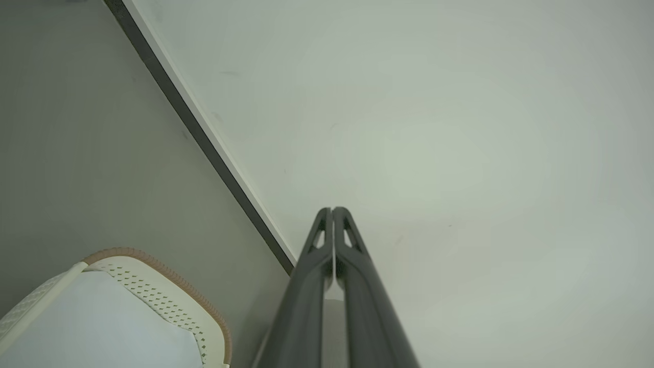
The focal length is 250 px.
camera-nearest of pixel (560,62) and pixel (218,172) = Pixel (560,62).
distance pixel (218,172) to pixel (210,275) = 29.6 centimeters.
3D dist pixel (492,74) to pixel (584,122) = 25.9 centimeters.
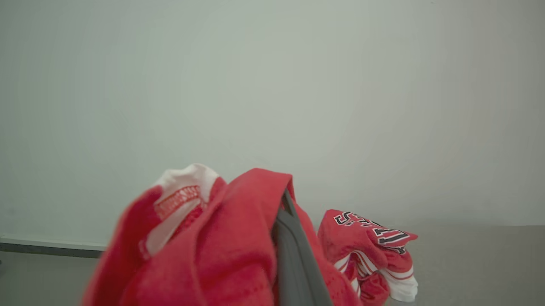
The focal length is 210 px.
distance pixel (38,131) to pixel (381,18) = 111.8 centimeters.
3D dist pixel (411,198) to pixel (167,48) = 96.1 centimeters.
